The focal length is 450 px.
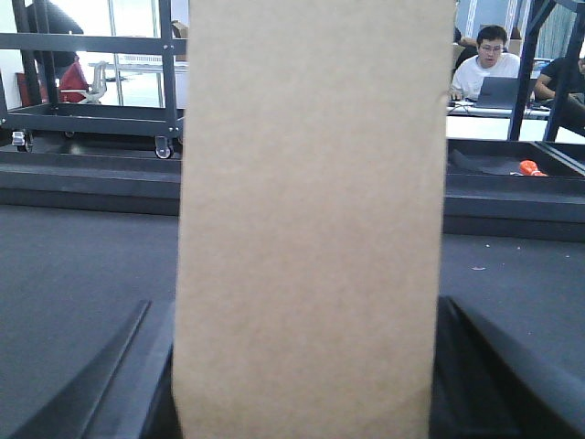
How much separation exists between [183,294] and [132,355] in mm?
15

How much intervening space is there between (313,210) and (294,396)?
0.114ft

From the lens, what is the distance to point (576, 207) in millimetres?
861

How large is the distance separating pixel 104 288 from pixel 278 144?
0.703 metres

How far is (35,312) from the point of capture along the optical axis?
650 millimetres

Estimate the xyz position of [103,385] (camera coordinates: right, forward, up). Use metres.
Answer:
(-0.031, 0.076, -0.030)

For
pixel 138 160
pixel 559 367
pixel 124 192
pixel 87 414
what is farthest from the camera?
pixel 138 160

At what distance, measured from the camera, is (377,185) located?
3.25 inches

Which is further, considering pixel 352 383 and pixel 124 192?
pixel 124 192

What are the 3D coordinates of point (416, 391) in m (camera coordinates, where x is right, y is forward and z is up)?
(0.023, 0.084, -0.035)

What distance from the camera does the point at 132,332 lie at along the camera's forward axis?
3.59 inches

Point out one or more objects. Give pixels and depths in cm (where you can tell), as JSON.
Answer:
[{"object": "dark wheeled rack", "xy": [91, 112]}, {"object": "cardboard box", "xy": [307, 229], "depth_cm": 8.3}]

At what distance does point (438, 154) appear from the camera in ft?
0.272

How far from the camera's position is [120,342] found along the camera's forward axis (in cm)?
8.8

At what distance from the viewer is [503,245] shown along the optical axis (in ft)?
2.848

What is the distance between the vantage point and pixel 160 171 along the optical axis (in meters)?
1.265

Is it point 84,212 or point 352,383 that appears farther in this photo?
point 84,212

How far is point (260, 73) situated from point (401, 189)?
3.3 cm
